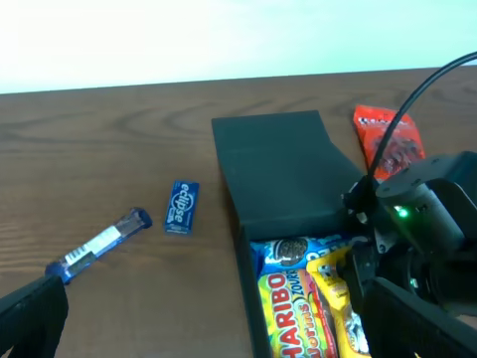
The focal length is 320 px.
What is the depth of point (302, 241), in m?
0.408
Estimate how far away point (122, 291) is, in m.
0.416
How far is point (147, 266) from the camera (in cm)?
43.5
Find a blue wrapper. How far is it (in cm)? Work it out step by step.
Location: (183, 200)
Edge pixels: (176, 233), (186, 181)
Size in pixels = √((186 - 176)² + (233 - 181)²) = 53 px
Real size ≈ 7.9 cm
Depth = focal length × real size / size in pixels = 320 × 7.9 / 53 = 47.7 cm
